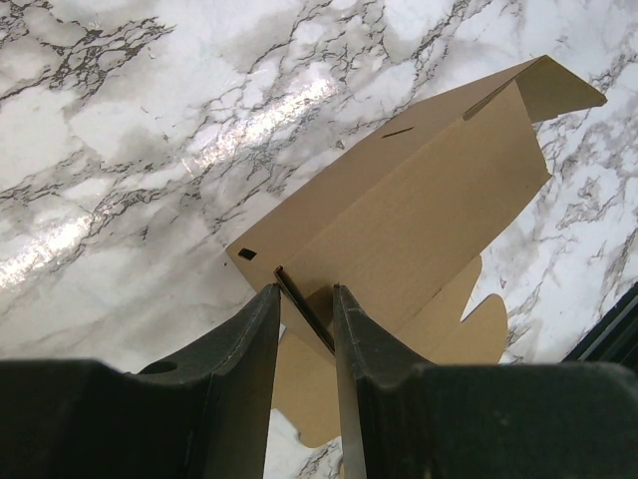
What's the depth of the brown cardboard paper box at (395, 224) in this frame? I need it in cm. Answer in JSON. Answer: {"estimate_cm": 15.9}
hmm, the brown cardboard paper box... left of my hand or right? Answer in JSON. Answer: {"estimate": "right"}
